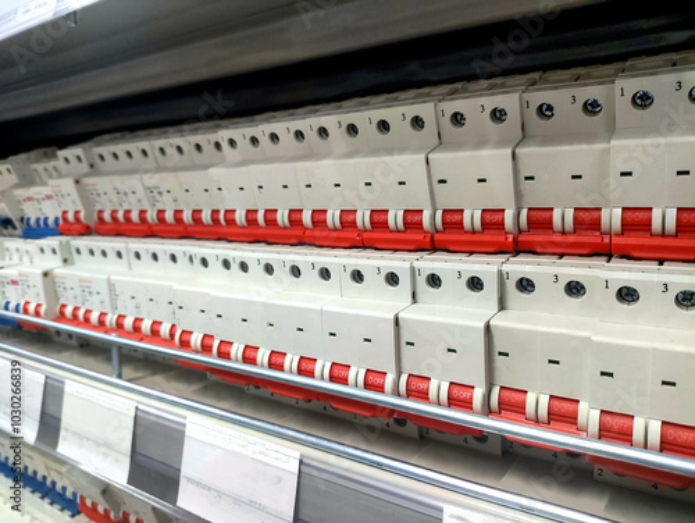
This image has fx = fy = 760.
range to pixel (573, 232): 37.4 cm
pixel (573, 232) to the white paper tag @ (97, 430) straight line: 30.6 cm
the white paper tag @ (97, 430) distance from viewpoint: 46.8 cm
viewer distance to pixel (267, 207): 46.6 cm
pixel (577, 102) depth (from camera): 36.5 cm
